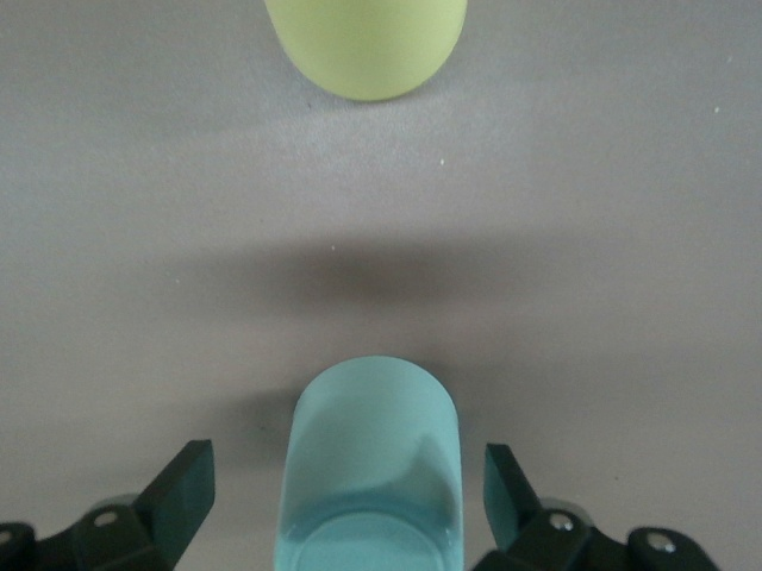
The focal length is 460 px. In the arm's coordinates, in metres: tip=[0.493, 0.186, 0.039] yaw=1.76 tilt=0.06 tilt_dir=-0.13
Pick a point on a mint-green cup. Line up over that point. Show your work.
Mint-green cup: at (372, 499)
Spot straight below the gripper: (353, 454)
Gap right in the picture ~ 0.008 m
Gap up in the picture ~ 0.009 m (as if seen from straight overhead; perspective puts the point's pixel below the landing spot)
Picture right, in the arm's axes = (cos(yaw), sin(yaw)) = (cos(1.76), sin(1.76)) = (-0.188, 0.982)
Picture up, in the arm's axes = (-sin(yaw), cos(yaw)) = (-0.982, -0.188)
Move = gap right * picture right + gap up * picture up = 0.008 * (-0.188, 0.982) + 0.009 * (-0.982, -0.188) = (-0.010, 0.006) m
Goal = tip + move = (0.493, 0.186) + (-0.010, 0.006) = (0.483, 0.192) m
Length of the move = sqrt((-0.010)**2 + 0.006**2) = 0.012 m
Already lined up (within 0.02 m)? 0.012 < 0.02, so yes
